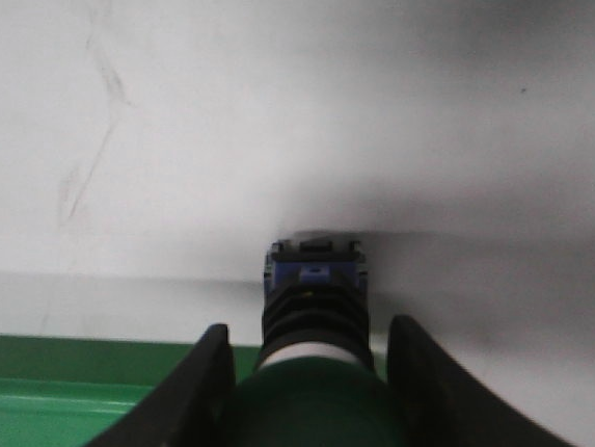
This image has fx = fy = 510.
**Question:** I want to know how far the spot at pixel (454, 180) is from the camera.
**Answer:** 16.2 centimetres

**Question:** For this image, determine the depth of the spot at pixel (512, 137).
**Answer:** 15.7 centimetres

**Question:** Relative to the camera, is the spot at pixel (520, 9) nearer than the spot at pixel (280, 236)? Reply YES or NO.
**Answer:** YES

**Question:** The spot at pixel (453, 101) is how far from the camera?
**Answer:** 15.5 centimetres

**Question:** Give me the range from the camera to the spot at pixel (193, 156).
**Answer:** 16.6 centimetres

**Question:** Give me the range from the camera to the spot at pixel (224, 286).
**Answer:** 17.7 centimetres

